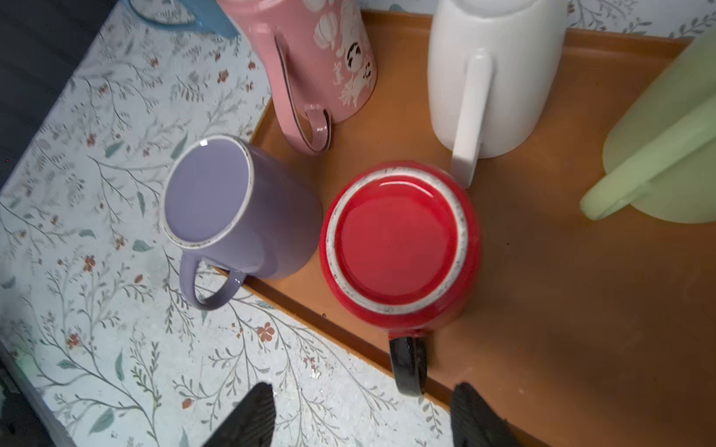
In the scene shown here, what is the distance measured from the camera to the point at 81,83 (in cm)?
44.5

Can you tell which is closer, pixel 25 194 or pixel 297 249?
pixel 297 249

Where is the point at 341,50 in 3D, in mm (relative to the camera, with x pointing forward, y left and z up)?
(220, 12, 118)

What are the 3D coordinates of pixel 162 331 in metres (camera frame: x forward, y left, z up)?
(0.279, 0.183, -0.095)

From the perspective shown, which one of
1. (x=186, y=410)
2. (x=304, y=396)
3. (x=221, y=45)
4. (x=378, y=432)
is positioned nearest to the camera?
(x=378, y=432)

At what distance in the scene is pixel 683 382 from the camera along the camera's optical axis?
0.155 metres

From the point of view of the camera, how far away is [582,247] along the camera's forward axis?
0.187 meters

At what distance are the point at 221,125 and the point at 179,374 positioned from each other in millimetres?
235

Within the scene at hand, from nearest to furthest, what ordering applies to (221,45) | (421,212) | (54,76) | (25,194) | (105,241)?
1. (421,212)
2. (105,241)
3. (221,45)
4. (25,194)
5. (54,76)

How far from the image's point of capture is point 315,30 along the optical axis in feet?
0.649

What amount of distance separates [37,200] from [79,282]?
161mm

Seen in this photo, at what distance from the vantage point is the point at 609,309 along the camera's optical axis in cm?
17.4

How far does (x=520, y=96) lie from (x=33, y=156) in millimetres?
616

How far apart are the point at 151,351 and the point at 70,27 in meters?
0.528

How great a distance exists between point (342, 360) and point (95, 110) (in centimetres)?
46.4

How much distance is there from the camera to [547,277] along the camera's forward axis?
189 millimetres

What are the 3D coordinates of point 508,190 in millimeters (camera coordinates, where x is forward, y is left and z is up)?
(212, -110, 22)

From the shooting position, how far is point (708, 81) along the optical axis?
12.4cm

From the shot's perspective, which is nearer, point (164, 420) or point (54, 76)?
point (164, 420)

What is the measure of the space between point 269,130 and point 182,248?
15.5cm

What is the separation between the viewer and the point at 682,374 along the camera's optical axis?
0.156m

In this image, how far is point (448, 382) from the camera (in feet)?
0.624

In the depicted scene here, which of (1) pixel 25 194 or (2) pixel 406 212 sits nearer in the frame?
(2) pixel 406 212
